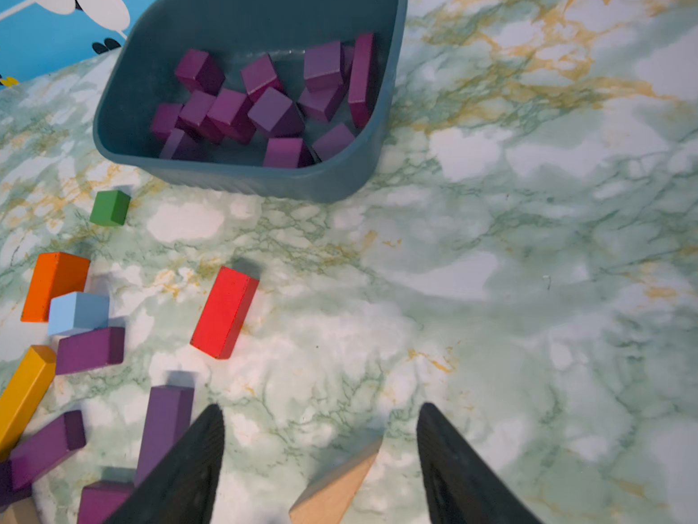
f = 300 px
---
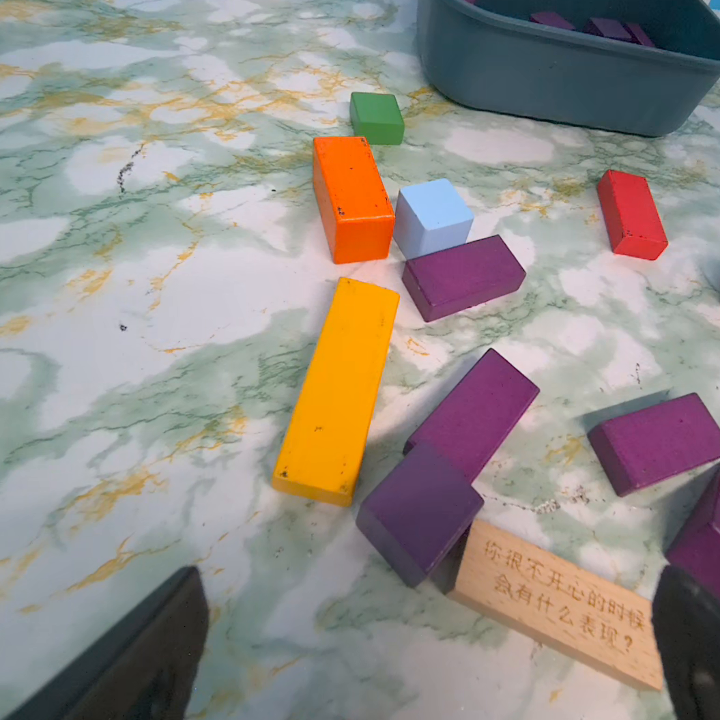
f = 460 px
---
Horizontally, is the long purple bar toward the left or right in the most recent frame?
right
